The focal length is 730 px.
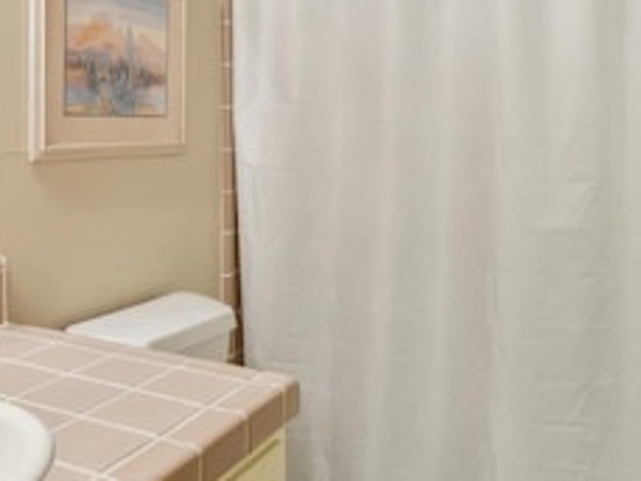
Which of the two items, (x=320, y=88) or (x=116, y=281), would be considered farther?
(x=320, y=88)

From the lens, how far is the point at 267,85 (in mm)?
2023

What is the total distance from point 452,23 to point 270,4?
476mm

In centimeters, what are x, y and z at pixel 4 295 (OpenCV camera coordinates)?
(-58, 11, 128)

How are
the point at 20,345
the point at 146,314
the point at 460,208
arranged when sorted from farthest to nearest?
the point at 460,208
the point at 146,314
the point at 20,345

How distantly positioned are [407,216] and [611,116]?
488mm

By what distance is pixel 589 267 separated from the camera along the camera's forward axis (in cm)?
186

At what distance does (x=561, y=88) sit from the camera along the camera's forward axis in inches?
71.0

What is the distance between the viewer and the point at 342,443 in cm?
209

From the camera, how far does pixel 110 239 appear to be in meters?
1.61

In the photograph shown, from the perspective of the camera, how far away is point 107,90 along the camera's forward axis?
1.54m

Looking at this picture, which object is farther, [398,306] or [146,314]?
[398,306]

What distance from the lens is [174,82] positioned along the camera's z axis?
1.80 meters

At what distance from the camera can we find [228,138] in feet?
6.89

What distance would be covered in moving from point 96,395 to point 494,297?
1.15 meters

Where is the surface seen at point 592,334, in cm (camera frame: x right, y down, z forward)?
(56, 19, 188)

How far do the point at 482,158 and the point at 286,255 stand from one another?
0.56 m

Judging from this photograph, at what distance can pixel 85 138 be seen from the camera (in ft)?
4.85

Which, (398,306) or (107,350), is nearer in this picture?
(107,350)

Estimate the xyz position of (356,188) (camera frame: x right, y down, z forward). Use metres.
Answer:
(0.08, -0.14, 1.99)

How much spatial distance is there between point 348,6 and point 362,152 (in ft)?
1.25

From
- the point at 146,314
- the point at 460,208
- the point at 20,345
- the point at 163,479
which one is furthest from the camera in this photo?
the point at 460,208

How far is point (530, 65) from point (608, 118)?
0.64 feet
